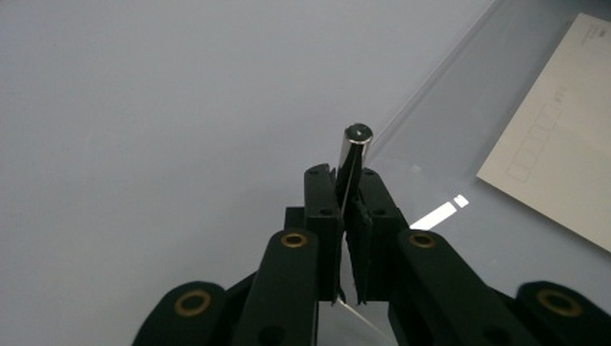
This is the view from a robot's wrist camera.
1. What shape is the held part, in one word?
Cylindrical
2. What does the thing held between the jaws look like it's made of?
It looks like shiny metal.
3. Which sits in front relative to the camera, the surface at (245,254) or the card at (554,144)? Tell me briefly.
The surface at (245,254), by the look of it.
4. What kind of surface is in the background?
It's a plain, smooth, pale grey surface, with a glossier area on the right.
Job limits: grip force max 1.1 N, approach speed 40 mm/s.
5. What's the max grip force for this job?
The max grip force is 1.1 N.
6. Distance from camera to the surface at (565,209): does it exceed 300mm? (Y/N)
N.
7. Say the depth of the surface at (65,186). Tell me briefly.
Looks like 143mm.
